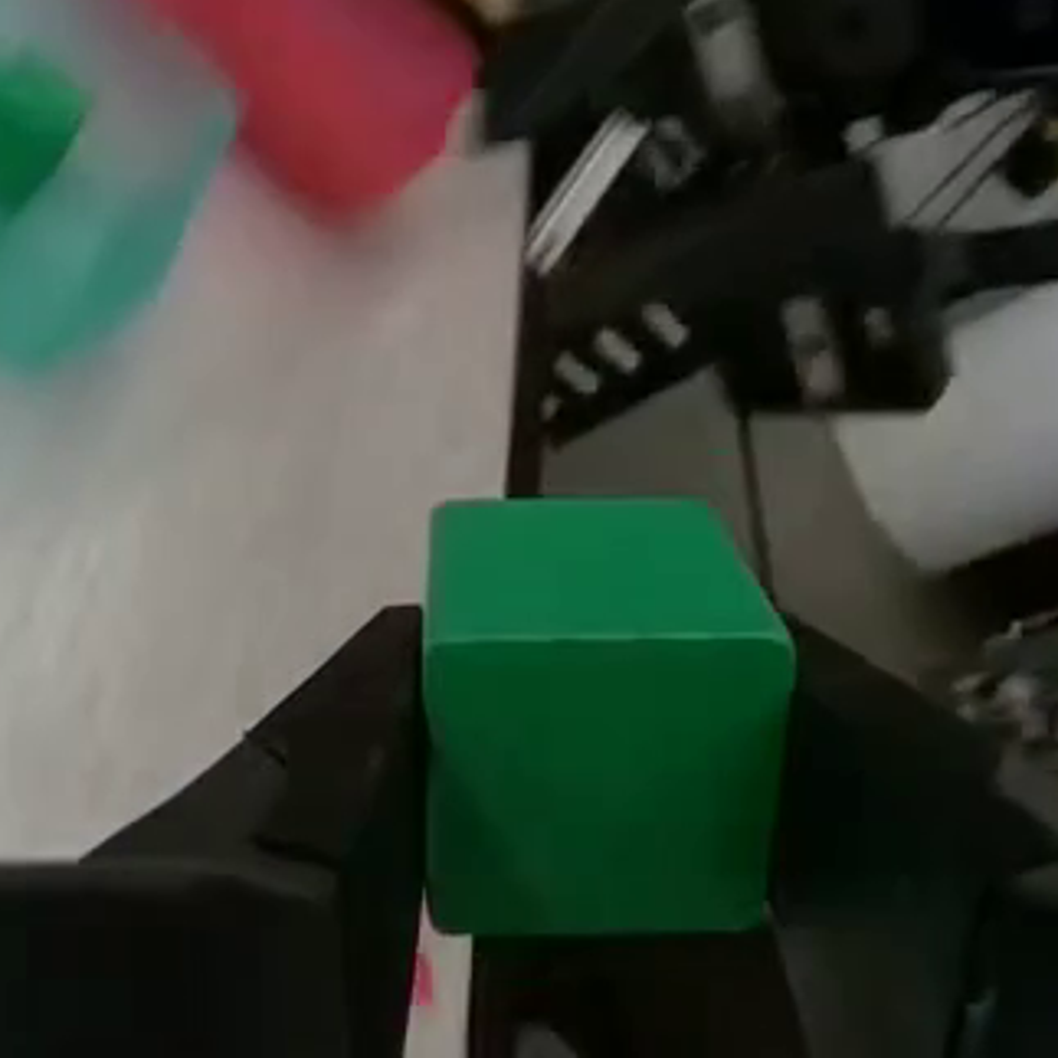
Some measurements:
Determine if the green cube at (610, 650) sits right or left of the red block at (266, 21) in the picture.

Right

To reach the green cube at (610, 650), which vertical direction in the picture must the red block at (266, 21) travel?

Down

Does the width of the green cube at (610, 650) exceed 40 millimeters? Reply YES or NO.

NO

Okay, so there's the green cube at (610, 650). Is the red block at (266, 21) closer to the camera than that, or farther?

Farther

